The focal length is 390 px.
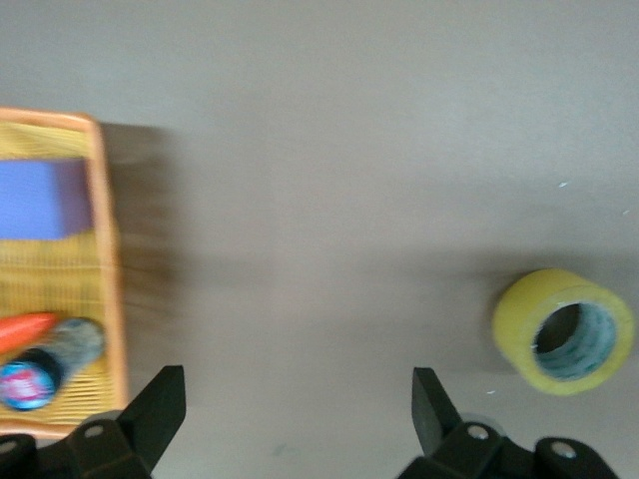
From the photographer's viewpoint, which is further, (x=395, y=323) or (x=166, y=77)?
(x=395, y=323)

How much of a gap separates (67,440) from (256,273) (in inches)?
11.05

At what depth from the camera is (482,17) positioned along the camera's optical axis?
33.0cm

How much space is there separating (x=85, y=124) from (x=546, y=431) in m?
0.540

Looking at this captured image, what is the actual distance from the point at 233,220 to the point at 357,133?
0.142 metres

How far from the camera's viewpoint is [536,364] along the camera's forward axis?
362 mm

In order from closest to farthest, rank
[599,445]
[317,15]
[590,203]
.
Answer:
[317,15] < [590,203] < [599,445]

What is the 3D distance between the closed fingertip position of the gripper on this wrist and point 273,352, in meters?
0.247

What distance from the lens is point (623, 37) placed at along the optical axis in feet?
1.098

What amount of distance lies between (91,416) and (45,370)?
6.9 cm

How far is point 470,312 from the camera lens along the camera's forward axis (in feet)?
1.293

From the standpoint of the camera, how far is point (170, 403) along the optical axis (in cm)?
13.7

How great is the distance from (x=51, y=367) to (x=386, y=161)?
13.13 inches

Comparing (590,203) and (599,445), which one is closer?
(590,203)

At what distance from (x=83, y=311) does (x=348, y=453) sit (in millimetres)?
319

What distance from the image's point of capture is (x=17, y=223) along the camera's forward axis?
0.298m

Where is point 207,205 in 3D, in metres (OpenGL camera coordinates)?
(-0.109, 0.036, -0.364)

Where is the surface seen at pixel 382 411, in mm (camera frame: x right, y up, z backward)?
(66, -183, -420)

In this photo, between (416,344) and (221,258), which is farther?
(416,344)

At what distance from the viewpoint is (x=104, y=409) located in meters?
0.359

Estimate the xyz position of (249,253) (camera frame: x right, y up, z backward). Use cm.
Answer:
(-7.1, -1.0, -37.6)

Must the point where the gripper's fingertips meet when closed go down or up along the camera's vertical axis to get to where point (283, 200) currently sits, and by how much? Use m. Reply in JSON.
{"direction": "up", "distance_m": 0.103}

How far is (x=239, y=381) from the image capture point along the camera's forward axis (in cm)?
40.9

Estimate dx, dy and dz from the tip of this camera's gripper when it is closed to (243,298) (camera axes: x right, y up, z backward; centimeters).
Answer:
(-6.9, 0.7, -22.3)

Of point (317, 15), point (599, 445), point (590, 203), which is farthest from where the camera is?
point (599, 445)

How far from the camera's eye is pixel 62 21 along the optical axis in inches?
12.88

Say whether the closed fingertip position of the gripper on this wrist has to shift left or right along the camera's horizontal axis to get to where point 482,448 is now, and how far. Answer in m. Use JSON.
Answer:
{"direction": "right", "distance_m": 0.051}
